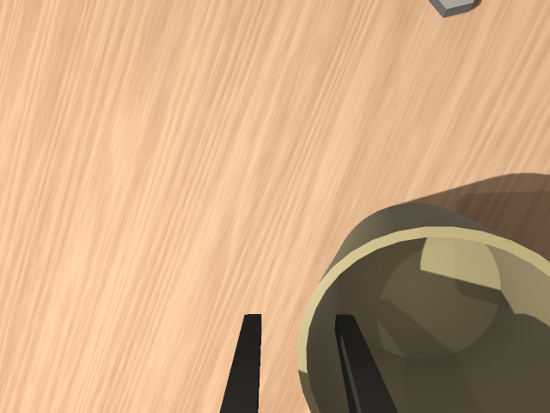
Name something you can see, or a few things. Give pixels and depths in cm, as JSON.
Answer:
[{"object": "mug", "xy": [433, 316], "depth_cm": 18.7}]

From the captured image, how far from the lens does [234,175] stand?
0.711ft

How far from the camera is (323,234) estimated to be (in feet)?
0.670

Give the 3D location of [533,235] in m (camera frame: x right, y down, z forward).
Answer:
(0.124, 0.014, 0.176)

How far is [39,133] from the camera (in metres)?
0.256

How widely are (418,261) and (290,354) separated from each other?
92mm

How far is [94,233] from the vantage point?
24.9 centimetres

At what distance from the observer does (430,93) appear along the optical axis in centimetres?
18.3

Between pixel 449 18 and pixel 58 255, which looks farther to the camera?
pixel 58 255

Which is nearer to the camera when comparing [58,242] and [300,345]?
[300,345]

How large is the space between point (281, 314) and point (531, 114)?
16.4 centimetres

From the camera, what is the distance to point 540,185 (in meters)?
0.173

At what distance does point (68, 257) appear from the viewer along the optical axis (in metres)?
0.257

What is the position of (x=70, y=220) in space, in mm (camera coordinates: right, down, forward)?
(-143, 10, 254)

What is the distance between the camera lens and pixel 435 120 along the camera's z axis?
7.23 inches

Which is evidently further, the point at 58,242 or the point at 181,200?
the point at 58,242

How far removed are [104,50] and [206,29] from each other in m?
0.073

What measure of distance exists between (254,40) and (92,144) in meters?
0.128
